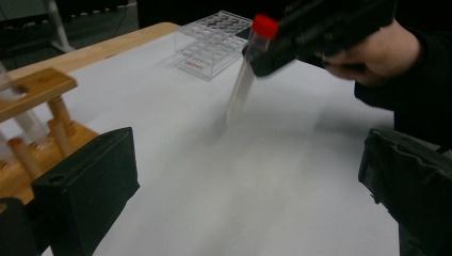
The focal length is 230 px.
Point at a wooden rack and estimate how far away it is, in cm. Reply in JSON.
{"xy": [44, 85], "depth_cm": 20.8}
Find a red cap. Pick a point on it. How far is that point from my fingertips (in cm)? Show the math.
Where the fingertips would meet: pixel (245, 143), depth: about 11.4 cm
Red cap: pixel (264, 28), depth: about 19.4 cm
Ahead = object depth - fingertip depth = 19.4 - 11.4 = 8.0 cm
Right of the fingertips: about 2.3 cm
Down from the fingertips: about -9.1 cm
Straight-line distance = sqrt(ahead^2 + right^2 + down^2) = sqrt(8.0^2 + 2.3^2 + (-9.1)^2) = 12.3 cm
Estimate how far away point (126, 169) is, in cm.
8.1
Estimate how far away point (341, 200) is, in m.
0.266
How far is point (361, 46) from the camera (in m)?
0.208
